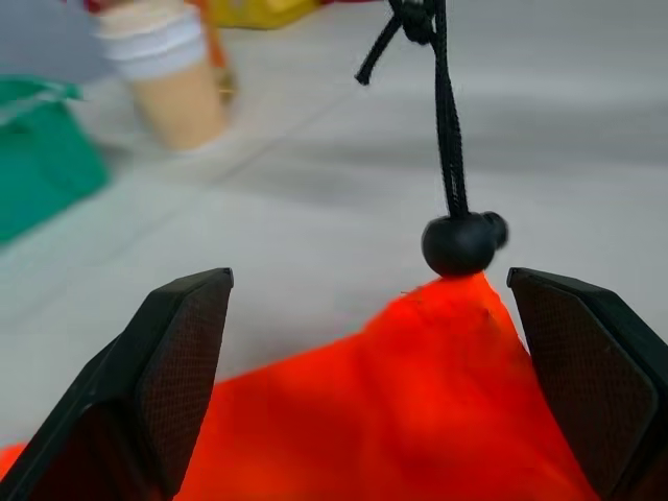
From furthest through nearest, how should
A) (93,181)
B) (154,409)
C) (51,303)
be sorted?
1. (93,181)
2. (51,303)
3. (154,409)

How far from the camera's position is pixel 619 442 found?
63 mm

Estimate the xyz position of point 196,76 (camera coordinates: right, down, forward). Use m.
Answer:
(-0.108, -0.139, 0.324)

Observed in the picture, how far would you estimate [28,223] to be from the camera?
1.010 ft

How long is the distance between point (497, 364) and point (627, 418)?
0.121 feet

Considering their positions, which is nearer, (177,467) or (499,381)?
(177,467)

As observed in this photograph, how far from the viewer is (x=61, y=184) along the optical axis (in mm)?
315

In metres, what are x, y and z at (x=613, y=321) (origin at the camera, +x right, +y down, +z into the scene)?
(0.046, 0.012, 0.068)

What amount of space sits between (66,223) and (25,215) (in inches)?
1.04

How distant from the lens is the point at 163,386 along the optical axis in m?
0.064

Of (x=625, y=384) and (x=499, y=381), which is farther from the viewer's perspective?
(x=499, y=381)

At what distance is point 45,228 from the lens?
1.042 ft

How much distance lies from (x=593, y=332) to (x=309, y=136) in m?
0.295

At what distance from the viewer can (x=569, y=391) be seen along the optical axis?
77 millimetres

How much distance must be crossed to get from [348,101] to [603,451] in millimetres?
344

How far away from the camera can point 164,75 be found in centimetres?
30.8

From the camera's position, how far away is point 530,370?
0.095 m
